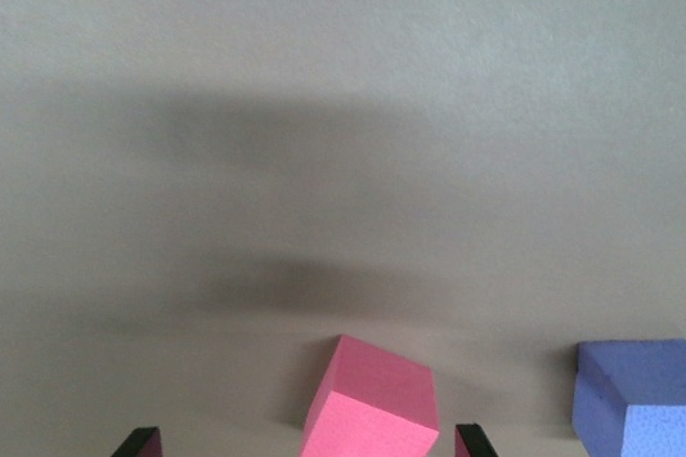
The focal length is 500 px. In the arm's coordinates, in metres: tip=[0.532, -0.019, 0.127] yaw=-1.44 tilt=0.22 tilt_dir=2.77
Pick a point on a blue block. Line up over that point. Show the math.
Blue block: at (662, 421)
Where the gripper would land: (345, 285)
Error right in the image: about 0.153 m
Error up in the image: about -0.040 m
Image right, in the arm's axes = (cos(yaw), sin(yaw)) = (cos(-1.44), sin(-1.44)) = (0.130, -0.991)
Image up, in the arm's axes = (-sin(yaw), cos(yaw)) = (0.991, 0.130)
Move = error right * image right + error up * image up = 0.153 * (0.130, -0.991) + (-0.040) * (0.991, 0.130) = (-0.020, -0.157) m
Target = tip + move = (0.532, -0.019) + (-0.020, -0.157) = (0.512, -0.176) m
Distance to move = sqrt((-0.020)^2 + (-0.157)^2) = 0.158 m
Already lined up (within 0.02 m)? 0.158 >= 0.02, so no
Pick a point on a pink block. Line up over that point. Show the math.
Pink block: at (372, 429)
Where the gripper would land: (345, 285)
Error right in the image: about 0.018 m
Error up in the image: about -0.056 m
Image right, in the arm's axes = (cos(yaw), sin(yaw)) = (cos(-1.44), sin(-1.44)) = (0.130, -0.991)
Image up, in the arm's axes = (-sin(yaw), cos(yaw)) = (0.991, 0.130)
Move = error right * image right + error up * image up = 0.018 * (0.130, -0.991) + (-0.056) * (0.991, 0.130) = (-0.053, -0.025) m
Target = tip + move = (0.532, -0.019) + (-0.053, -0.025) = (0.479, -0.044) m
Distance to move = sqrt((-0.053)^2 + (-0.025)^2) = 0.059 m
Already lined up (within 0.02 m)? 0.059 >= 0.02, so no
